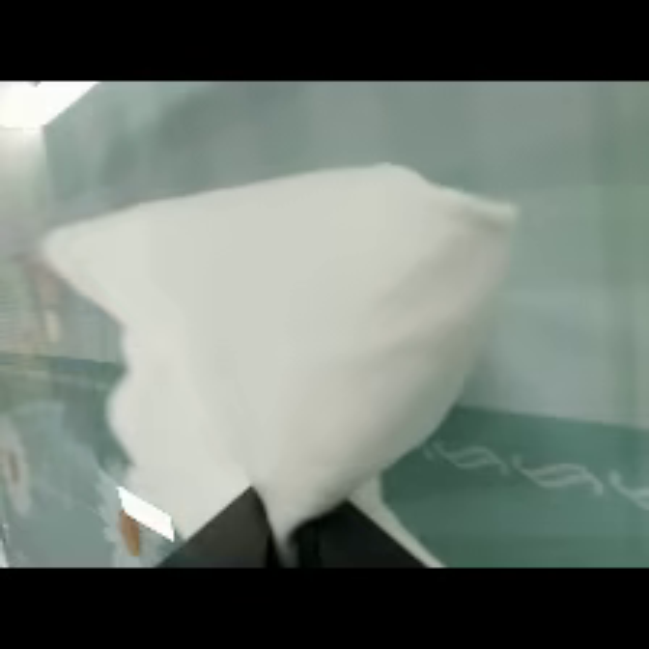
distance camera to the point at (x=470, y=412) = 0.251 m.
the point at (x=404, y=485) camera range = 0.286 m.
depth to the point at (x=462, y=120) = 0.216 m.
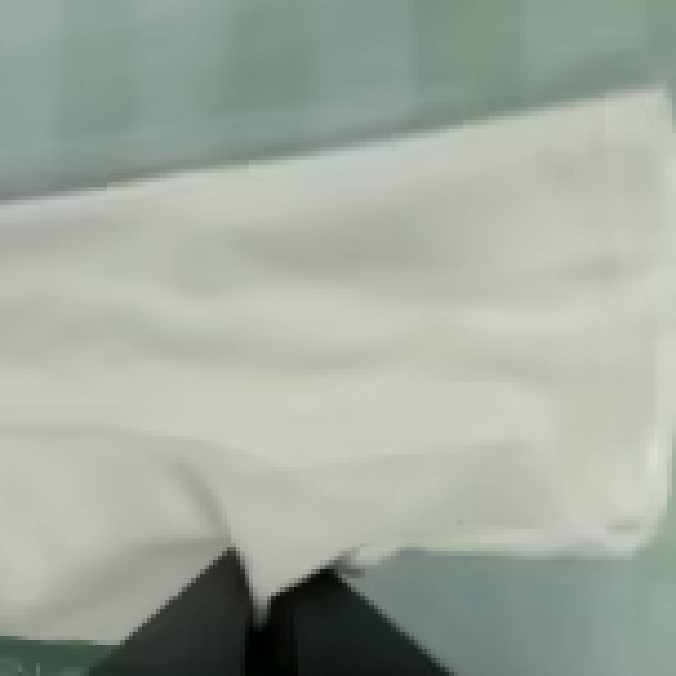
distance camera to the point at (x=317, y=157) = 0.370 m.
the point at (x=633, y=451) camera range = 0.324 m.
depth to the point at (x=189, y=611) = 0.153 m.
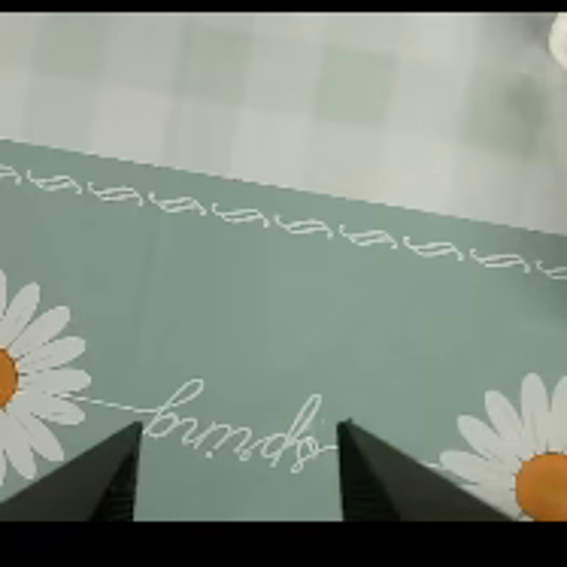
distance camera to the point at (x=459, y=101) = 0.385 m.
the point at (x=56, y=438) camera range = 0.379 m.
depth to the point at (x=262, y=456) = 0.379 m.
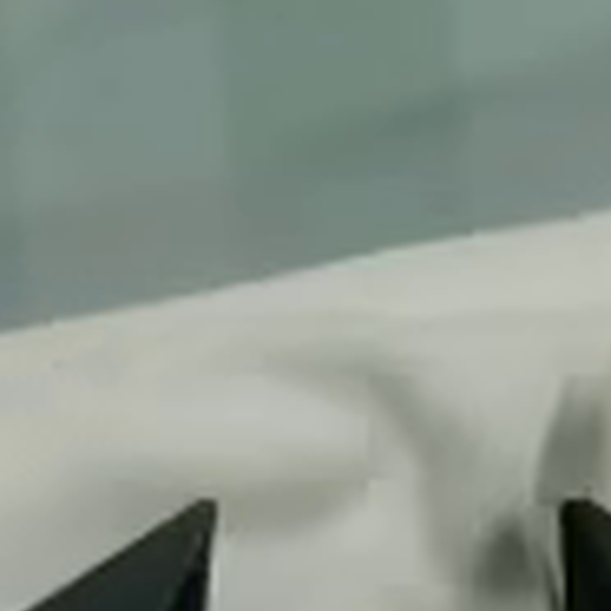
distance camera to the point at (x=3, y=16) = 0.250 m.
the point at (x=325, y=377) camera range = 0.223 m.
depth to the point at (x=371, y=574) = 0.219 m.
